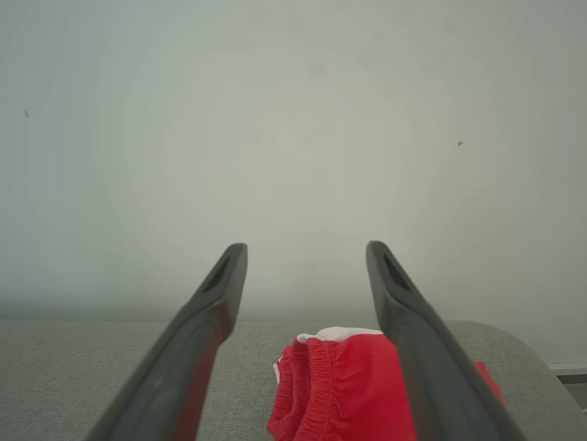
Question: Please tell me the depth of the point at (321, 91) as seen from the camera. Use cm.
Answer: 34.5 centimeters

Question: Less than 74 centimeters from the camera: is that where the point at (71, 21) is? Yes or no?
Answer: yes

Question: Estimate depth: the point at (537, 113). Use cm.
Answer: 36.0 centimeters

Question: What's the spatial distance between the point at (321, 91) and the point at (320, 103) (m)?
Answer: 0.014 meters

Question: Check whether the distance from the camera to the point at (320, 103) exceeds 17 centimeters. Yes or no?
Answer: yes

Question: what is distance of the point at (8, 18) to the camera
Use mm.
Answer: 296 millimeters

